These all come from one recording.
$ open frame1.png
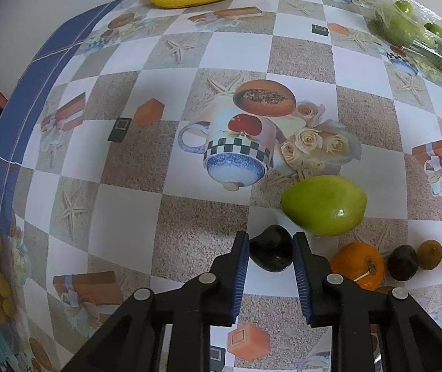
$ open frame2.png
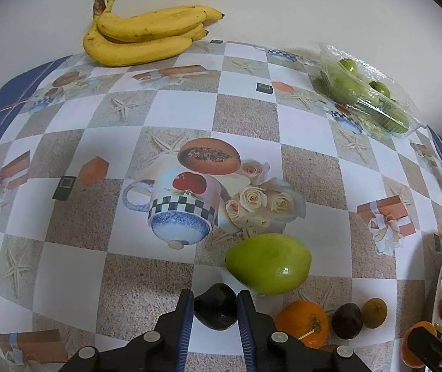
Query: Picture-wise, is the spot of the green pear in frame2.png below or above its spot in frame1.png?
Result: Below
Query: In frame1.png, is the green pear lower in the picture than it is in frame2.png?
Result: No
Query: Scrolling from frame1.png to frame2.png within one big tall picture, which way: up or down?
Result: Up
